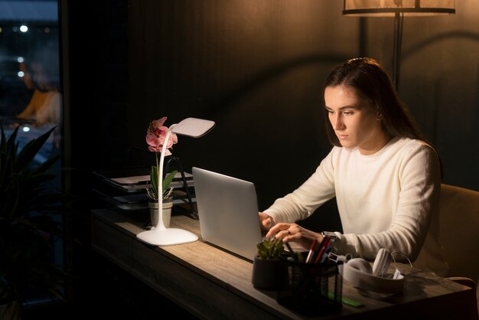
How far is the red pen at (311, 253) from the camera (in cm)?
166.8
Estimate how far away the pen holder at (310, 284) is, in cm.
156.4
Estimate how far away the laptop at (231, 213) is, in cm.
195.2
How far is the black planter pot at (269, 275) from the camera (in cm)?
166.7
